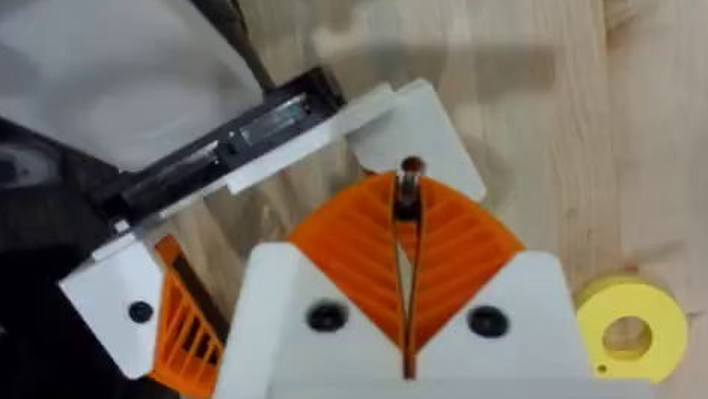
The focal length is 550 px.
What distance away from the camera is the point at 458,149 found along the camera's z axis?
8.58 inches

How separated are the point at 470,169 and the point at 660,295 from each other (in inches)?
10.27

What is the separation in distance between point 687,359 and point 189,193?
1.320ft

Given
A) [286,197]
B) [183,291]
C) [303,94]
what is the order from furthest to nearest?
[286,197] → [183,291] → [303,94]

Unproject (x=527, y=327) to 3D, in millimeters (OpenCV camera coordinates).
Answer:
(41, 30, 128)

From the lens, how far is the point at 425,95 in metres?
0.21

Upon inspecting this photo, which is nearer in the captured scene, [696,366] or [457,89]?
[457,89]

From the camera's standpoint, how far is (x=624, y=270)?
407 mm

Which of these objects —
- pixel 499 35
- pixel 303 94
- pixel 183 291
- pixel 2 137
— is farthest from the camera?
pixel 2 137

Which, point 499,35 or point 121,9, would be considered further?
point 499,35

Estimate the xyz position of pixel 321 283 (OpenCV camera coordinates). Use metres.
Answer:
(-0.008, 0.022, 0.146)

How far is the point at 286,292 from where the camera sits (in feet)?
0.47

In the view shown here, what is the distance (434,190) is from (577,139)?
249mm

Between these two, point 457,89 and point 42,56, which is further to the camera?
point 457,89

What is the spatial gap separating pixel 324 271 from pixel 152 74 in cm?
7.6

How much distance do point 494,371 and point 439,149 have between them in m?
0.12

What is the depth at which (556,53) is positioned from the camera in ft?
1.22

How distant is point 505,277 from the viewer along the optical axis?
146mm

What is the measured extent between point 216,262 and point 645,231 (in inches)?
12.71

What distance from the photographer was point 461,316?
132 mm

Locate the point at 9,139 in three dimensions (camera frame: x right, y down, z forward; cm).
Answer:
(-75.6, -13.5, 125.9)

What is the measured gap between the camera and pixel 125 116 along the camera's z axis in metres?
0.17

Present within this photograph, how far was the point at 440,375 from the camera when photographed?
0.11 m
